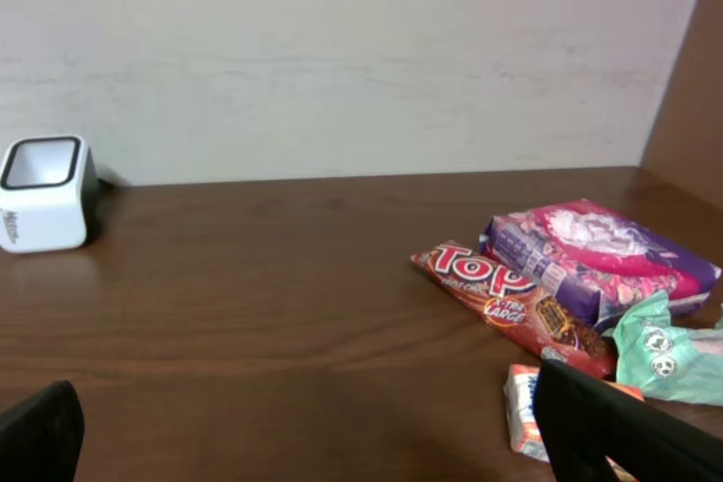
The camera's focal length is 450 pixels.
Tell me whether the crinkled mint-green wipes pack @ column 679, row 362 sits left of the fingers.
no

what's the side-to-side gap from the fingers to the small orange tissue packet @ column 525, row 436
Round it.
That's 13cm right.

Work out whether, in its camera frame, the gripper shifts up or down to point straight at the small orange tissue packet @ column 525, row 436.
Shift down, then it points at the small orange tissue packet @ column 525, row 436.

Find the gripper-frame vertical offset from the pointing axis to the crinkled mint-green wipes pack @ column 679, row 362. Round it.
For the arm to point straight at the crinkled mint-green wipes pack @ column 679, row 362, its up/down shift in the tool frame is 11cm down.

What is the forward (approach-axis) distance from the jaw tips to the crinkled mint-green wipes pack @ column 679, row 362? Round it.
About 15cm, forward only.

